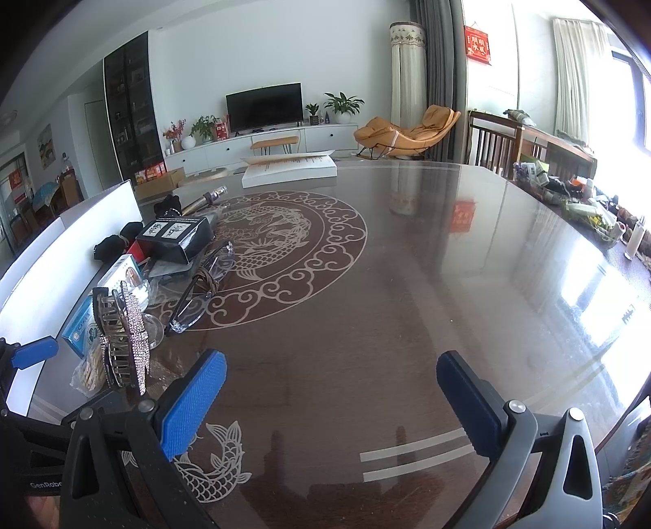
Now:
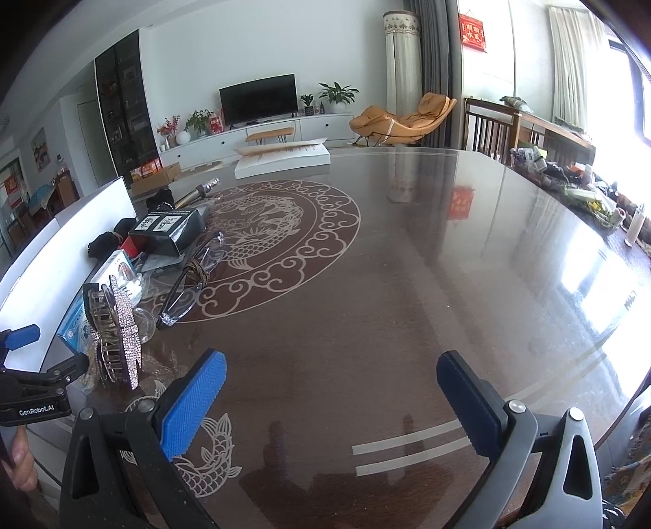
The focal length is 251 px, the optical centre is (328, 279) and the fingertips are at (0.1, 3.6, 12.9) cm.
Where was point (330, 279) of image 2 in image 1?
[338, 292]
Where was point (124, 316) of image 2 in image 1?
[134, 323]
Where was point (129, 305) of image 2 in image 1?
[138, 311]
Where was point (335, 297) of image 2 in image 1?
[342, 310]
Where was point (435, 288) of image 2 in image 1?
[436, 303]
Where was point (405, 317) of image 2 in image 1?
[409, 331]
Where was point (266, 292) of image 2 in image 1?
[275, 303]
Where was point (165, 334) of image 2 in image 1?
[173, 340]
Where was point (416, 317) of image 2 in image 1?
[419, 331]
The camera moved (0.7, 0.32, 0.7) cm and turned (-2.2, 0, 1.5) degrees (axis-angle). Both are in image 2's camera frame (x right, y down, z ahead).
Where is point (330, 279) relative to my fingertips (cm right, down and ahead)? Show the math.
Same point in image 1: (338, 292)
Lens distortion: small
With the camera's turn undone = (338, 292) rotated by (2.2, 0, -1.5) degrees = (338, 282)
Parallax in x = 338 - 330 = 8 px, too small to triangulate
Depth by eye: about 23.0 cm
Right of the camera = (x - centre x) * depth / focal length = (330 - 328) * 23.0 / 251 = 0.2 cm
Down from the camera = (y - centre y) * depth / focal length = (279 - 279) * 23.0 / 251 = 0.0 cm
Offset = (right, down, depth) - fingertips = (0.2, 0.0, 23.0) - (0.1, 3.6, 12.9) = (0.1, -3.6, 10.1) cm
Between the fingers? no
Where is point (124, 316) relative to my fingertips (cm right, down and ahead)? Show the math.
Same point in image 1: (134, 323)
Lens distortion: too large to triangulate
Depth by eye: about 14.6 cm
Right of the camera: about -16.0 cm
Down from the camera: about 2.9 cm
Offset = (right, down, depth) - fingertips = (-16.0, 2.9, 14.6) - (0.1, 3.6, 12.9) = (-16.1, -0.7, 1.7) cm
Between the fingers? no
